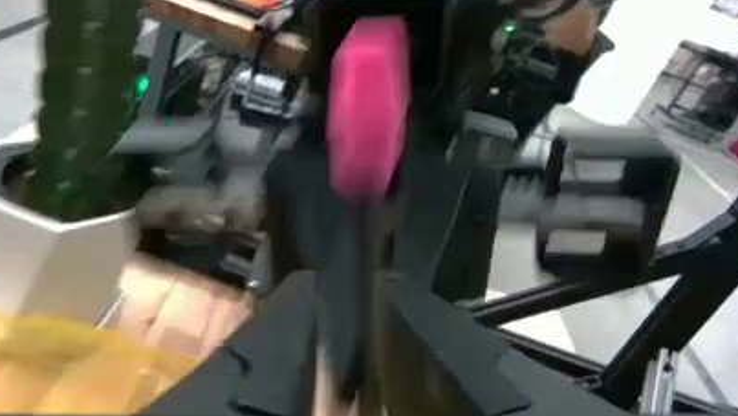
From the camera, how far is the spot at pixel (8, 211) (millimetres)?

380 mm

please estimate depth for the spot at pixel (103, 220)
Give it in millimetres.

407 mm

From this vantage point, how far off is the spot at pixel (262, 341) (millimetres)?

75 mm

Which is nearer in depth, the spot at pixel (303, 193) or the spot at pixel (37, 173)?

the spot at pixel (303, 193)

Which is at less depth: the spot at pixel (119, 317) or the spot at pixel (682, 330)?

the spot at pixel (119, 317)

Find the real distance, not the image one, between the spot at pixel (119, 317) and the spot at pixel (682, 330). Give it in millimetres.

552 mm

